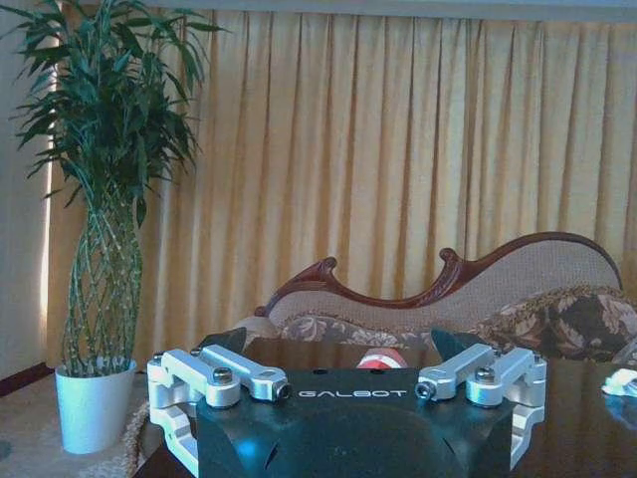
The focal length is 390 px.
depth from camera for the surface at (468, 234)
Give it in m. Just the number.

2.37

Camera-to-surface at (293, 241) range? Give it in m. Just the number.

2.42

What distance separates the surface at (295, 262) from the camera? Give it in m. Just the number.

2.42

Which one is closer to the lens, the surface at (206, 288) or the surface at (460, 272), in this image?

surface at (460, 272)

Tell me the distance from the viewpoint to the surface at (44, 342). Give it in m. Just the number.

2.46

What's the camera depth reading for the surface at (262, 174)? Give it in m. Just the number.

2.41

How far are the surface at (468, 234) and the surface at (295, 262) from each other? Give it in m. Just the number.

1.07

